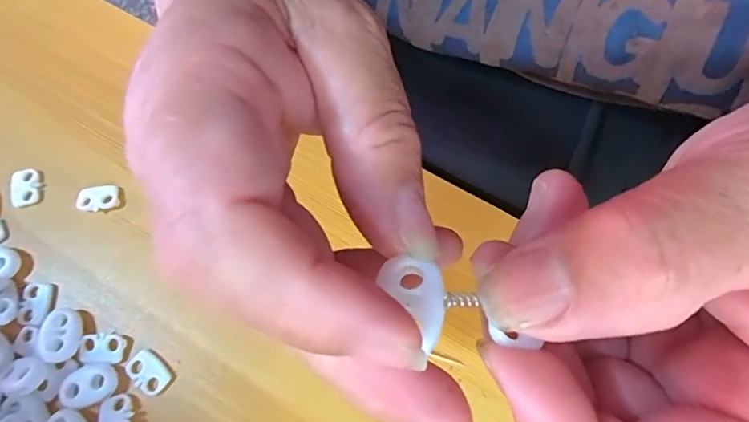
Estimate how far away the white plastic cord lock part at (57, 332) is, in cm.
20.1
